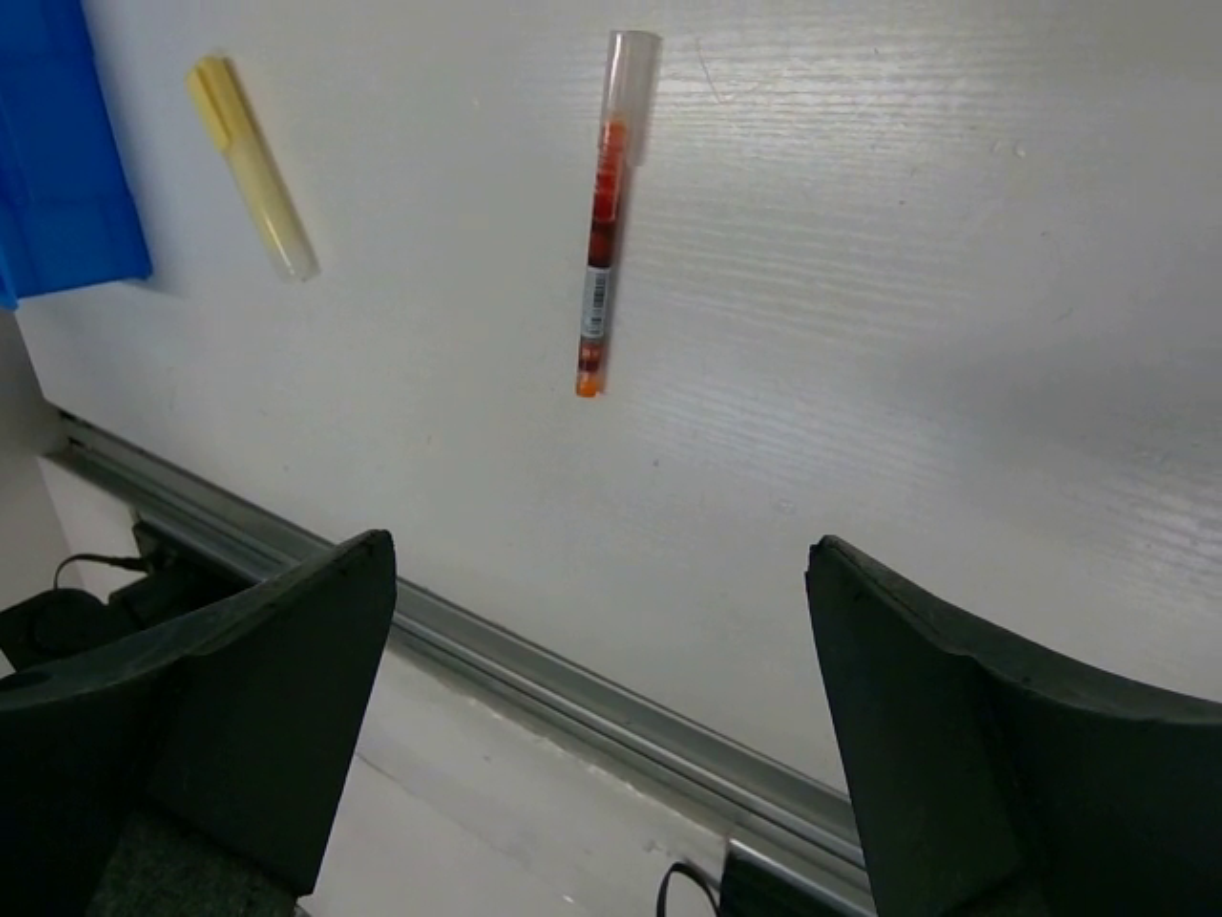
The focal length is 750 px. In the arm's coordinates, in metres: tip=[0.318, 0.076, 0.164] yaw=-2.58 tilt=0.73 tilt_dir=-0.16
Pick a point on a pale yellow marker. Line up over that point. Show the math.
Pale yellow marker: pixel (252, 169)
Going straight down, the gripper lands at: (851, 367)
Gap right in the image ≈ -0.323 m
Gap up in the image ≈ 0.057 m
Image right, in the arm's axes = (cos(yaw), sin(yaw)) = (cos(-2.58), sin(-2.58)) = (-0.846, -0.533)
Image up, in the arm's axes = (-sin(yaw), cos(yaw)) = (0.533, -0.846)
Move = gap right · image right + gap up · image up = -0.323 · (-0.846, -0.533) + 0.057 · (0.533, -0.846) = (0.304, 0.124) m
Target = tip + move = (0.318, 0.076) + (0.304, 0.124) = (0.622, 0.200) m
Distance to move = √(0.304² + 0.124²) = 0.328 m
Lined up before moving (within 0.02 m)? 0.328 ≥ 0.02, so no
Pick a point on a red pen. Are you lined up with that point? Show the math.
Red pen: pixel (606, 211)
Going straight down, the gripper lands at: (851, 367)
Gap right in the image ≈ -0.098 m
Gap up in the image ≈ 0.047 m
Image right, in the arm's axes = (cos(yaw), sin(yaw)) = (cos(-2.58), sin(-2.58)) = (-0.846, -0.533)
Image up, in the arm's axes = (-sin(yaw), cos(yaw)) = (0.533, -0.846)
Move = gap right · image right + gap up · image up = -0.098 · (-0.846, -0.533) + 0.047 · (0.533, -0.846) = (0.108, 0.012) m
Target = tip + move = (0.318, 0.076) + (0.108, 0.012) = (0.426, 0.088) m
Distance to move = √(0.108² + 0.012²) = 0.109 m
Lined up (within 0.02 m)? 0.109 ≥ 0.02, so no
